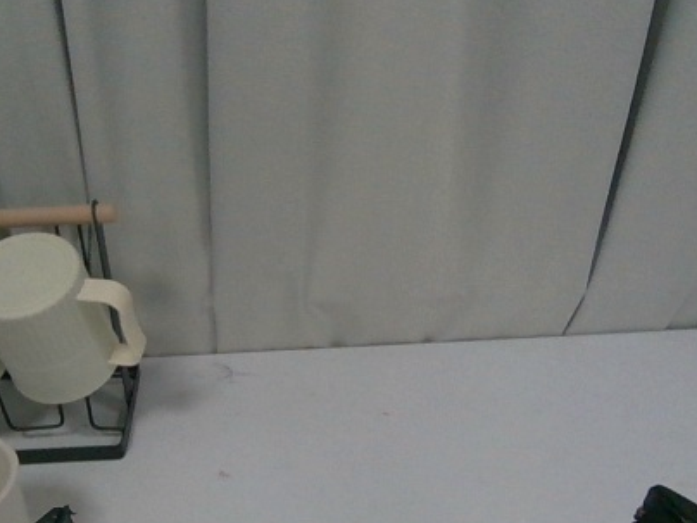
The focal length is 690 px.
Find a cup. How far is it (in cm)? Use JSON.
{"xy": [42, 313], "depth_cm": 41.9}
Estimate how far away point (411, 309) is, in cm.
63.3
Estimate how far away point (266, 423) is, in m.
0.559
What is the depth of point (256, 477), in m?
0.502
